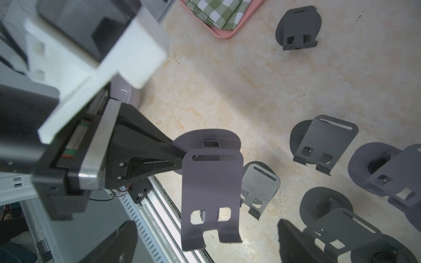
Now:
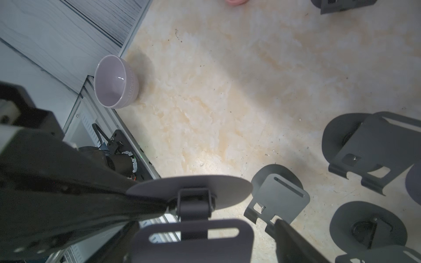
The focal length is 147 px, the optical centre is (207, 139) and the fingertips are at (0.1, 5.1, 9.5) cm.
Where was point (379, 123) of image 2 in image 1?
[321, 122]
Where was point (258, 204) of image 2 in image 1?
[242, 191]
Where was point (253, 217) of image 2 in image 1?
[239, 203]
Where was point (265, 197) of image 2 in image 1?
[248, 184]
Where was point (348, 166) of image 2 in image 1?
[306, 157]
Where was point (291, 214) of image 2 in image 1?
[267, 196]
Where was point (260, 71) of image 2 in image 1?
[242, 88]
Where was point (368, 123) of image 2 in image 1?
[315, 123]
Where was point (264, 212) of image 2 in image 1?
[247, 197]
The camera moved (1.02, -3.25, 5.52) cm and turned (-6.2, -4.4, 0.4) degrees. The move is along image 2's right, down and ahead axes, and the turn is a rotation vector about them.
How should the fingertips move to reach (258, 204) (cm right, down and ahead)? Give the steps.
Same point in image 1: (242, 191)
Lens distortion: small
Without the rotation = (242, 191) rotated by (6.2, 4.4, -0.4) degrees = (253, 174)
Shift in y = 174 − 204 = -30 px
Pixels from centre = 174 − 139 = 35 px
Depth = (focal length × move down − pixels from centre × move ahead) ÷ shift = (147 × (-3.25) − 35 × 5.52) ÷ (-30) = (-477.75 − 193.2) ÷ (-30) = -670.95 ÷ (-30) = 22.4 cm
Right of the camera ≈ 7.7 cm
Down from the camera ≈ 9.1 cm
From the fingertips = (right, down, depth) − fingertips = (7.7, 9.1, 22.4) − (0.1, 5.1, 9.5) = (7.6, 4.0, 12.9) cm
Would the fingertips close on that exact spot? no
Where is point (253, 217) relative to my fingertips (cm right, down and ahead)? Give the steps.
Same point in image 1: (239, 203)
Lens distortion: small
Without the rotation = (239, 203) rotated by (6.2, 4.4, -0.4) degrees = (250, 186)
Shift in y = 186 − 217 = -31 px
Pixels from centre = 186 − 139 = 47 px
Depth = (focal length × move down − pixels from centre × move ahead) ÷ shift = (147 × (-3.25) − 47 × 5.52) ÷ (-31) = (-477.75 − 259.44) ÷ (-31) = -737.19 ÷ (-31) = 23.8 cm
Right of the camera ≈ 7.5 cm
Down from the camera ≈ 11.7 cm
From the fingertips = (right, down, depth) − fingertips = (7.5, 11.7, 23.8) − (0.1, 5.1, 9.5) = (7.4, 6.6, 14.3) cm
Would the fingertips close on that exact spot? no
